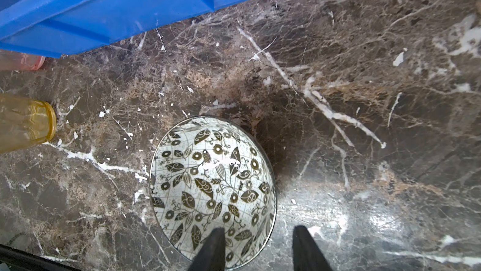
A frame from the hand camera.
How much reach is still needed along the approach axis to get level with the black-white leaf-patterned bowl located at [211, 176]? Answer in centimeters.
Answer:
10.9 centimeters.
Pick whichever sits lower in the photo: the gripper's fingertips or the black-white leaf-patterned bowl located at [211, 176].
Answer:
The gripper's fingertips.
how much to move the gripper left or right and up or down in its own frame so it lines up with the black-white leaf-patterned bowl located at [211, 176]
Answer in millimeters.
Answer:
49 millimeters left, 61 millimeters down.
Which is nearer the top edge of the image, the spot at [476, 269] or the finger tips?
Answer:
The finger tips.
